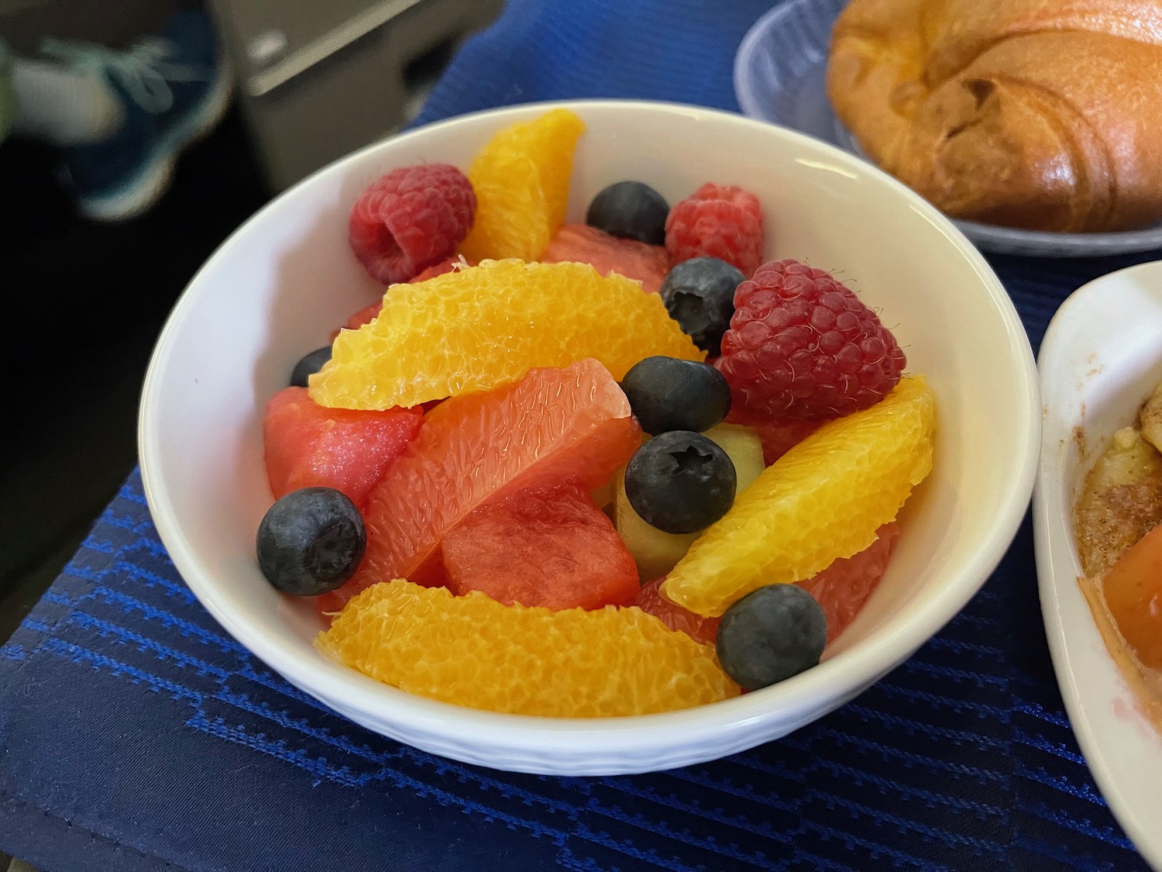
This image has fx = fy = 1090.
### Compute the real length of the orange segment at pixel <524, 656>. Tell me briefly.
I'd put the orange segment at pixel <524, 656> at 2.1 inches.

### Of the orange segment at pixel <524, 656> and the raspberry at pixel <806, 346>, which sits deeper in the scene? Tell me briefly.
My answer is the raspberry.

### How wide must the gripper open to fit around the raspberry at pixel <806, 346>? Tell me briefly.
0.9 inches wide.

